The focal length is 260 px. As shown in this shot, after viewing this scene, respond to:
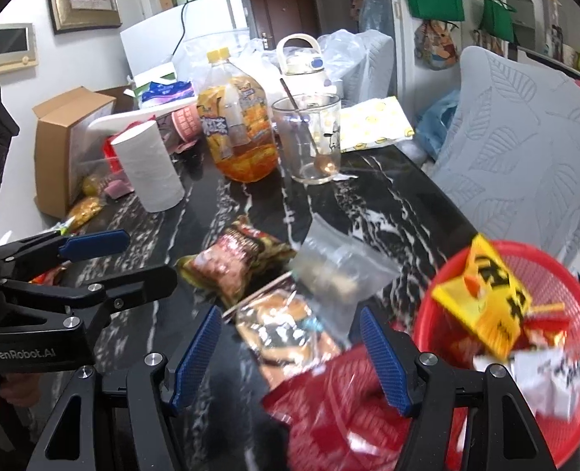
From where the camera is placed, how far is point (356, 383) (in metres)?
0.108

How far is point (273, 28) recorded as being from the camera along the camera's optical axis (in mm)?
2723

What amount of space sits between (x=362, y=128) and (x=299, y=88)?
0.482ft

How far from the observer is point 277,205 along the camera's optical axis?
317 mm

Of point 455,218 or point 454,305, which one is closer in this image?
point 454,305

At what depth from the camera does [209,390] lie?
0.166 meters

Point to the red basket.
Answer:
(579, 284)

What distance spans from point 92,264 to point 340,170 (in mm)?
394

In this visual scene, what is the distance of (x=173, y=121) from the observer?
496 millimetres

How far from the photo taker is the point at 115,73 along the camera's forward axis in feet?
2.353

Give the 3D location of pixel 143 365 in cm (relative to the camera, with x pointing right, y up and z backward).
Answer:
(-5.0, -4.3, -6.8)

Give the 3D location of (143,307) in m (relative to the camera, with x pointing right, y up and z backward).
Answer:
(-0.155, -0.076, -0.233)

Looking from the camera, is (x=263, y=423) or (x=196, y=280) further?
(x=196, y=280)

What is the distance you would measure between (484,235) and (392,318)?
367mm

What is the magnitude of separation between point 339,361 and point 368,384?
0.079 feet

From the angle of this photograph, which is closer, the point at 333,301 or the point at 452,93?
the point at 333,301

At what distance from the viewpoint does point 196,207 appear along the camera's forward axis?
0.346m

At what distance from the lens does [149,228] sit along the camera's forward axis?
13.09 inches
